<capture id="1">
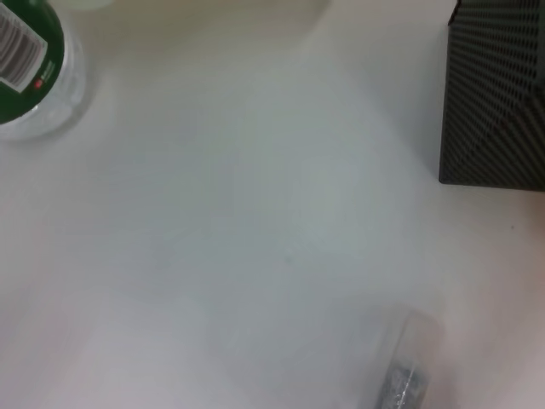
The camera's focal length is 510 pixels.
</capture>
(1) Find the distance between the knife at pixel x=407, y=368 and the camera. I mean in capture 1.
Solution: Around 0.195 m.
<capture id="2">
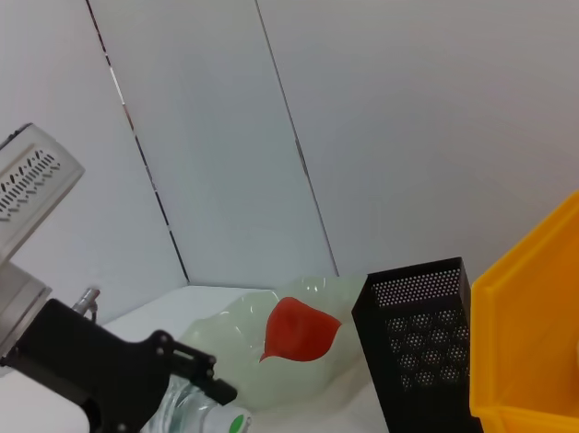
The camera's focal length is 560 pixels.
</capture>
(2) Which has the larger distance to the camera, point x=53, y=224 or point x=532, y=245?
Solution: point x=53, y=224
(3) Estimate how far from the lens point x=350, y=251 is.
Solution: Roughly 0.684 m from the viewpoint.
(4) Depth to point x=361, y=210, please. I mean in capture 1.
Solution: It's about 0.206 m away.
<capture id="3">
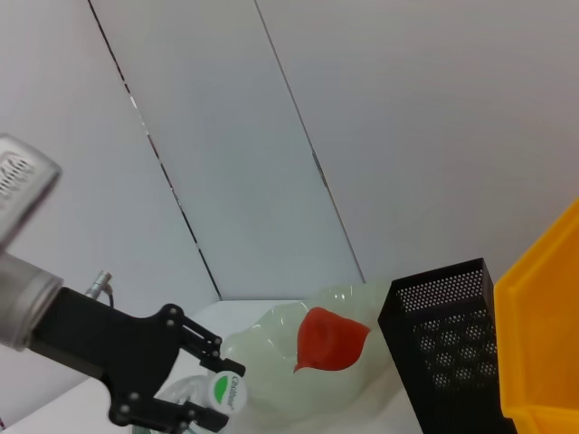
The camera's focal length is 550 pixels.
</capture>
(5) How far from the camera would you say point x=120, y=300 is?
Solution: Maybe 0.927 m.
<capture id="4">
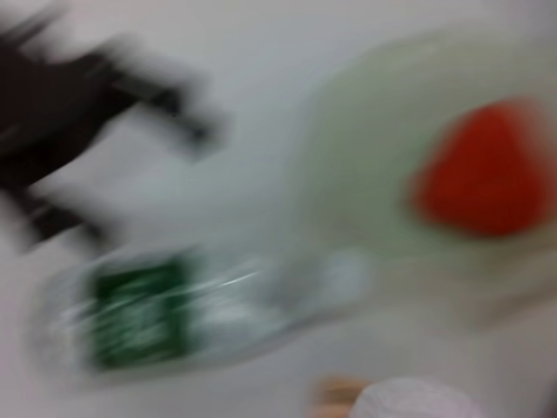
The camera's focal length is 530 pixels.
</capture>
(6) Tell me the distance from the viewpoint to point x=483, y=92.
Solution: 0.438 m or so.
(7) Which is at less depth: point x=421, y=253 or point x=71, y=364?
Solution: Point x=71, y=364, it seems.
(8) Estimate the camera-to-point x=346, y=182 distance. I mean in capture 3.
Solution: Depth: 0.666 m.
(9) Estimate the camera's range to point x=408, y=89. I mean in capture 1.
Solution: The camera is 0.212 m from point x=408, y=89.
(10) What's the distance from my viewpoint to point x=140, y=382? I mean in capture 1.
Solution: Close to 0.202 m.
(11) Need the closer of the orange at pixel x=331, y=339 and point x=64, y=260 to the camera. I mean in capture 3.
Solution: Looks like the orange at pixel x=331, y=339.
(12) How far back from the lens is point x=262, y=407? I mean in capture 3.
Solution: 0.502 m or so.
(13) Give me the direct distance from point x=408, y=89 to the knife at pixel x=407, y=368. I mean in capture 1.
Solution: It's about 0.110 m.
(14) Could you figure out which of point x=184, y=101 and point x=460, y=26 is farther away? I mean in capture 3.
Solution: I think point x=184, y=101.
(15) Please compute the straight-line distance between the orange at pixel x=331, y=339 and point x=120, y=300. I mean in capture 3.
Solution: ~0.525 m
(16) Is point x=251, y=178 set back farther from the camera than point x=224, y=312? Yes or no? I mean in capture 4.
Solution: Yes
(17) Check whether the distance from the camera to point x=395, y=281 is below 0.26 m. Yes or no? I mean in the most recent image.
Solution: No
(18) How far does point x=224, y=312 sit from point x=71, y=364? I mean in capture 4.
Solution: Roughly 0.097 m.
